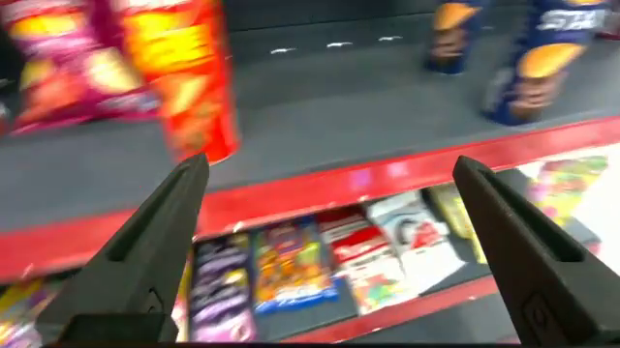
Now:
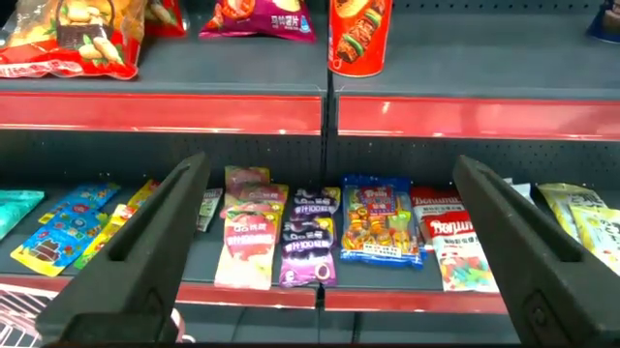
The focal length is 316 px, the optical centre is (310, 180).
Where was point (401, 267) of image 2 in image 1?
[318, 302]
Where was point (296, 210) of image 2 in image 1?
[205, 268]
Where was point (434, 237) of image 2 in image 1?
[342, 263]
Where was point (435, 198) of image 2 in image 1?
[339, 219]
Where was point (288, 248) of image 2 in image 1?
[201, 316]
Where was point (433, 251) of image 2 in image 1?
[346, 276]
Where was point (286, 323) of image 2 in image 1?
out of view
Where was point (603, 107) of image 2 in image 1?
[435, 158]
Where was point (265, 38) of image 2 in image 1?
[103, 121]
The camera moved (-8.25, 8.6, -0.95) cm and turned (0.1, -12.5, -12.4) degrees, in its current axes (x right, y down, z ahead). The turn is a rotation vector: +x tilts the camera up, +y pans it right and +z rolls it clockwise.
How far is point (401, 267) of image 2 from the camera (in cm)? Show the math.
Same point in image 1: (318, 302)
Lens distortion: small
Corrected for the turn = (318, 302) rotated by (-0.1, 12.5, 12.4) degrees = (360, 312)
Disparity in y = 312 - 267 = 45 px
Pixels from centre = 312 - 180 = 132 px
Depth = (focal length · move down - pixels from centre · move ahead) / disparity = (316 · 8.6 - 132 · (-0.95)) / 45 = (2717.6 - (-125.4)) / 45 = 2843 / 45 = 63.2 cm
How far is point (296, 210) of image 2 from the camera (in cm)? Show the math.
Same point in image 1: (205, 268)
Lens distortion: small
Corrected for the turn = (205, 268) rotated by (-0.1, 12.5, 12.4) degrees = (262, 248)
Disparity in y = 248 - 210 = 38 px
Pixels from centre = 248 - 180 = 68 px
Depth = (focal length · move down - pixels from centre · move ahead) / disparity = (316 · 8.6 - 68 · (-0.95)) / 38 = (2717.6 - (-64.6)) / 38 = 2782.2 / 38 = 73.2 cm
